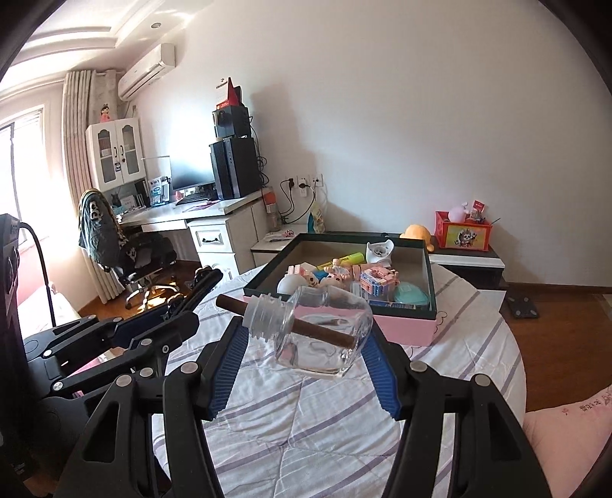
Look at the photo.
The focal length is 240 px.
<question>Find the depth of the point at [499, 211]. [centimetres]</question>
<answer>roughly 110.2 cm</answer>
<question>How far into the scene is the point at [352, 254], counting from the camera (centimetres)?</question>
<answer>roughly 50.5 cm</answer>
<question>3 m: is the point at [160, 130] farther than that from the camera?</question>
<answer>no</answer>
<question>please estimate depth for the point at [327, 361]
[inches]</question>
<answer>roughly 4.2 in</answer>
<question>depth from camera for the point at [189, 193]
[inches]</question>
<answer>roughly 69.1 in</answer>
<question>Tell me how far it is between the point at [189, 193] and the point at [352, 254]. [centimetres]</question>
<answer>roughly 172.2 cm</answer>
